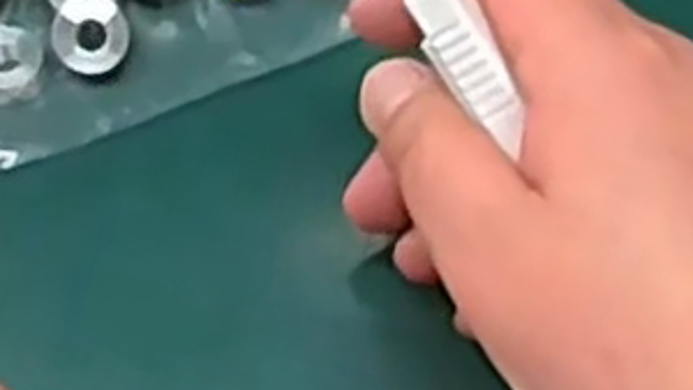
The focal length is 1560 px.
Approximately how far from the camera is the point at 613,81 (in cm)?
27.0

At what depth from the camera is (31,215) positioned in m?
0.357

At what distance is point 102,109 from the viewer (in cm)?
37.2

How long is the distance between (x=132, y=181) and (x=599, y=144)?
13.0 centimetres

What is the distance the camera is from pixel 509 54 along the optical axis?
290 mm

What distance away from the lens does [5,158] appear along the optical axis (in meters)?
0.365

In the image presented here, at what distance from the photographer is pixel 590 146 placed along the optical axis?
268 mm

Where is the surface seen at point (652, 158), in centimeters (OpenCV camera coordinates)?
(5.1, -0.6, 26.2)

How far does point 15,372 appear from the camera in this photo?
1.105 feet

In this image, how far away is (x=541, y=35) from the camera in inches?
11.23

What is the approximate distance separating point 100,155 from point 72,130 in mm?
11

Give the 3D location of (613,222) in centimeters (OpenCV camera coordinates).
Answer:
(4.4, 0.5, 25.9)

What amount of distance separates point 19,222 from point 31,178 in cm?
1.1

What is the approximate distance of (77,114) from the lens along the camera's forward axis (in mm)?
372

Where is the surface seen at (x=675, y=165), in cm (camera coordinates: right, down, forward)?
(5.5, -0.5, 26.2)
